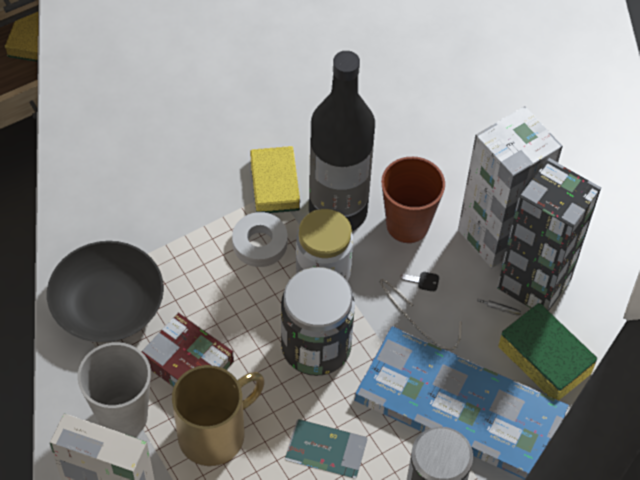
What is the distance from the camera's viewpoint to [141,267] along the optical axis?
182.3cm

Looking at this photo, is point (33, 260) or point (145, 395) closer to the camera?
point (145, 395)

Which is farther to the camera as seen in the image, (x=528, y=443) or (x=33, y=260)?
(x=33, y=260)

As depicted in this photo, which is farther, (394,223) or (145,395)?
(394,223)

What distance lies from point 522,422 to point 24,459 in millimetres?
953

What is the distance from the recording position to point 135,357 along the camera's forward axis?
1.669 m

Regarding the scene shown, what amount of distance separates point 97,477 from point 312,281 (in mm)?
331

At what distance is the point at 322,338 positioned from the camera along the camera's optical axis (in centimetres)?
168.2

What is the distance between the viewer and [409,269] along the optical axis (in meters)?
1.848

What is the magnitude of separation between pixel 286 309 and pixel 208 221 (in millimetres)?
247

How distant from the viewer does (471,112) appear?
77.87 inches

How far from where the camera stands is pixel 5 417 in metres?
2.386

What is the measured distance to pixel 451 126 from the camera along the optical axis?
6.448ft

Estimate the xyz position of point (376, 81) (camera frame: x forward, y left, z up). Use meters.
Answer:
(2.002, -0.076, 0.214)

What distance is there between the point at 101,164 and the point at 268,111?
23.2 cm

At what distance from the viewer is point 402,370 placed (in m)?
1.751

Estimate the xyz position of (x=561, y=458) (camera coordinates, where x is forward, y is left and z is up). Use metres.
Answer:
(1.271, -0.207, -0.187)
